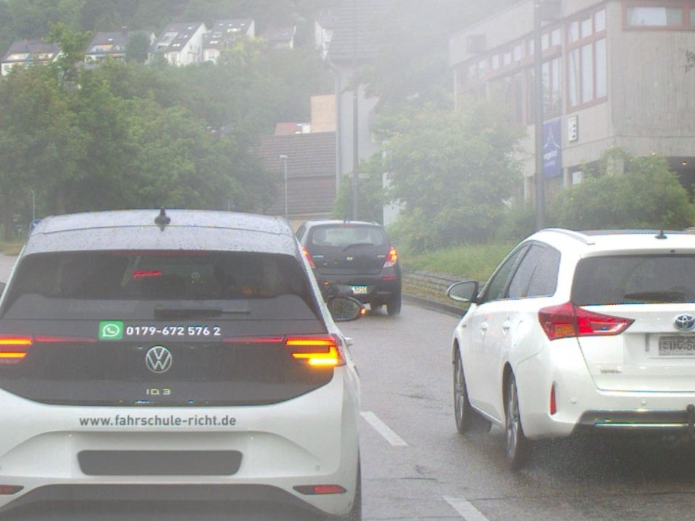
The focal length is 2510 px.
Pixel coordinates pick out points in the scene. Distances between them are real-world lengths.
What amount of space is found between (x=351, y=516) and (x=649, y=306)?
4077 millimetres

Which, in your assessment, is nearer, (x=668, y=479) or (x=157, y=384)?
(x=157, y=384)

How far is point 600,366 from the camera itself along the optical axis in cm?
1391

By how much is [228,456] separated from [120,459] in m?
0.44

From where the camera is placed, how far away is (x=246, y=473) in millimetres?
10059

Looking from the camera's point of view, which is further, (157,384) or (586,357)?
(586,357)

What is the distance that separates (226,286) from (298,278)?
35 cm

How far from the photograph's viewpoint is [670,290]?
552 inches

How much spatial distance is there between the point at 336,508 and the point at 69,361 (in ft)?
4.06

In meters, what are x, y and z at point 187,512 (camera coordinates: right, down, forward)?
(-0.64, 1.00, 10.06)

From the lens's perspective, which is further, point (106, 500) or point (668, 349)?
point (668, 349)

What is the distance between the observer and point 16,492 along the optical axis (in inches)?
397

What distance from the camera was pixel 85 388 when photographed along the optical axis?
33.1 ft

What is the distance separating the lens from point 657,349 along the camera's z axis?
548 inches

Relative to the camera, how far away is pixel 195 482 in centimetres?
1002

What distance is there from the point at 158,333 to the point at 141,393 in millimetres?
252

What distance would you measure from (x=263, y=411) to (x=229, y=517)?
1.48 ft

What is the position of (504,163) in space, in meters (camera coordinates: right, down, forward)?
(3.37, -2.07, 54.03)

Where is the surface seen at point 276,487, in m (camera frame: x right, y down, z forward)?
(-0.29, 0.91, 10.08)

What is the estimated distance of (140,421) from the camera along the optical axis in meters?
10.0

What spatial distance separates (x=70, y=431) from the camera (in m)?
10.0
